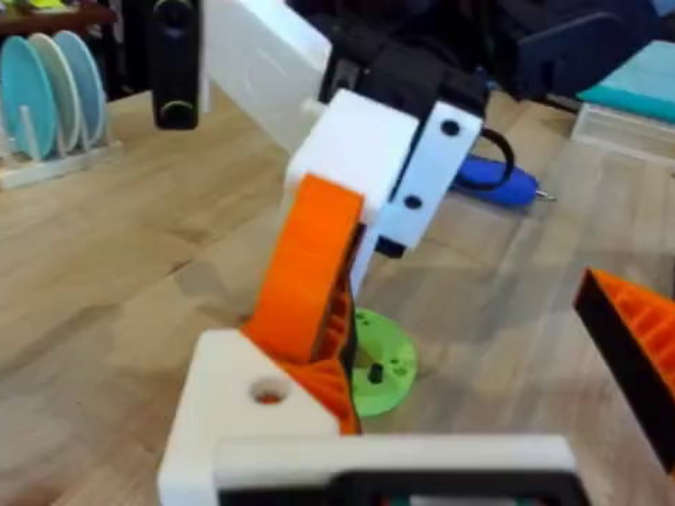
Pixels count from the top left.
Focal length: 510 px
Input: Along the viewing direction, how far away is pixel (516, 134)?
Output: Approximately 0.782 metres
Input: Along the viewing direction, how far away is pixel (355, 137)?
Output: Approximately 0.167 metres
Input: Along the viewing direction, how far away is pixel (446, 259)?
Output: Approximately 0.489 metres
Input: Along the viewing direction, how far away is pixel (391, 413)?
Output: Approximately 0.335 metres
Input: Along the viewing direction, how far away is pixel (256, 225)?
Output: Approximately 0.496 metres
Input: Along the viewing direction, how far away is pixel (603, 246)?
Output: Approximately 0.546 metres
Input: Give the depth of pixel (255, 124) relative to the camera.
Output: Approximately 0.690 metres
Input: What is the distance between pixel (446, 259) and pixel (603, 246), measured point to point?
Output: Approximately 0.190 metres
